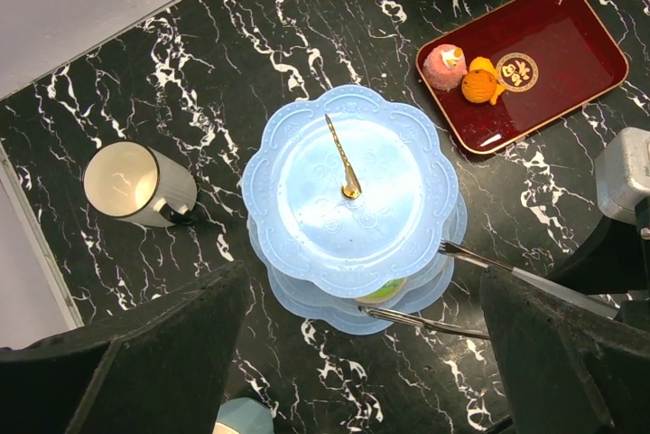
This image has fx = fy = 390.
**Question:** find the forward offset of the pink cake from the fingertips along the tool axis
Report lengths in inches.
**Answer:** 14.8 in

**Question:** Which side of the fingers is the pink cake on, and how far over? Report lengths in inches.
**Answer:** 3.8 in right

